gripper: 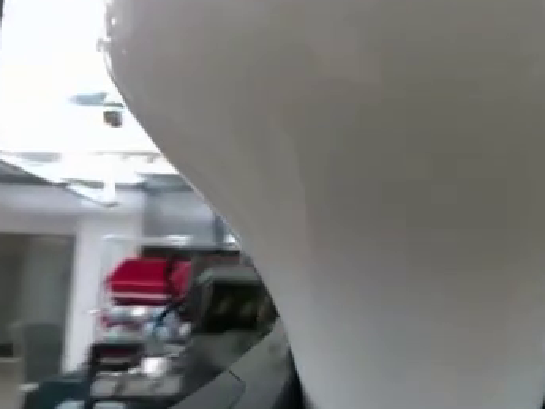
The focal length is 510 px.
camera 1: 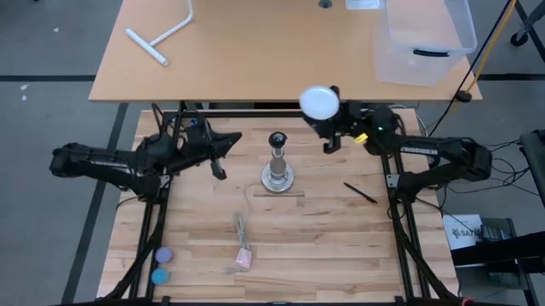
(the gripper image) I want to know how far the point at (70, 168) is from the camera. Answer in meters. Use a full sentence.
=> The estimated depth of the point at (70, 168) from the camera is 4.524 m.
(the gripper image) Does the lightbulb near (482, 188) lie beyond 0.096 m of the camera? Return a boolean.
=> False
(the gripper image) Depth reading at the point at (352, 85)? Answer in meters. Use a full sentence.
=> The z-distance from the camera to the point at (352, 85) is 0.056 m.
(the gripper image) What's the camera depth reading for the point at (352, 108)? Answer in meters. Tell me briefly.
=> The scene depth at the point at (352, 108) is 0.056 m.
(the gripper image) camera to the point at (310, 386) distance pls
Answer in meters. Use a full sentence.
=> The z-distance from the camera to the point at (310, 386) is 0.081 m.
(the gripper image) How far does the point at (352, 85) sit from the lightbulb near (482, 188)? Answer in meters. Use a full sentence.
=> Measured in 3D, the distance from the lightbulb near (482, 188) to the point at (352, 85) is 0.019 m.
